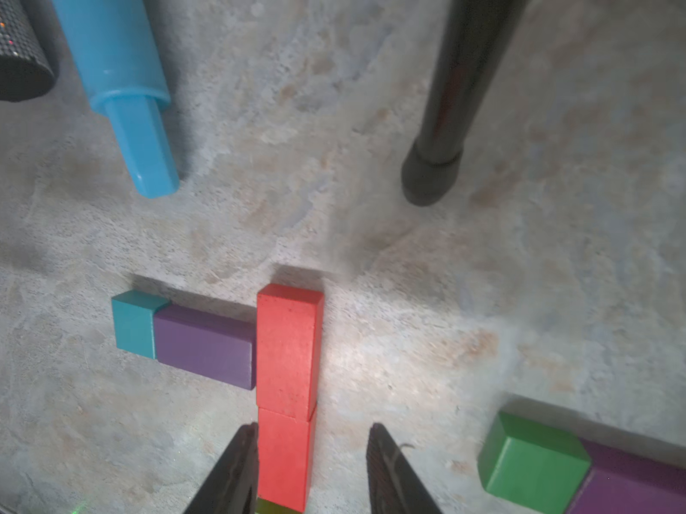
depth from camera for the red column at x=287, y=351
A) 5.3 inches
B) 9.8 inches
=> A
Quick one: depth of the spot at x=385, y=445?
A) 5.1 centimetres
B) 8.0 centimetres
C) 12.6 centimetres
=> B
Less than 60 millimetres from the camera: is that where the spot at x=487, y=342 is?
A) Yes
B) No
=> B
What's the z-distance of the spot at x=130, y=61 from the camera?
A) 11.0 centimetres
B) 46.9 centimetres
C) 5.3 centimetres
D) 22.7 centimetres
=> A
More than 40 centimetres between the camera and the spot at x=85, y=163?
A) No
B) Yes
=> A
